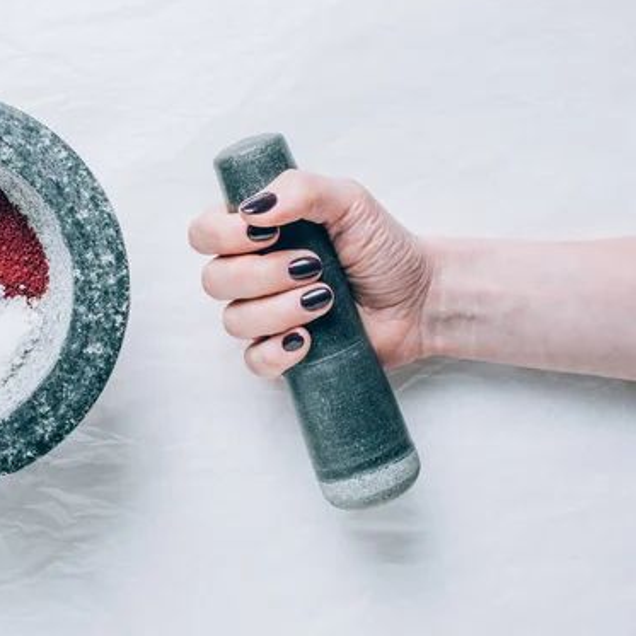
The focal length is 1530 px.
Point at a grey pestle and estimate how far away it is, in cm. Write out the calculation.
Pixel: (333, 358)
Endpoints: (251, 137), (384, 502)
Apparent span = √((384 - 251)² + (502 - 137)²) = 388 px
Real span ≈ 15.3 cm
Depth = focal length · real span / apparent span = 1530 · 15.3 / 388 = 60.3 cm
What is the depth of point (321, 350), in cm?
60.5
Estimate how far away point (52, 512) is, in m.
0.665
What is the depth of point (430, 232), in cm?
66.7
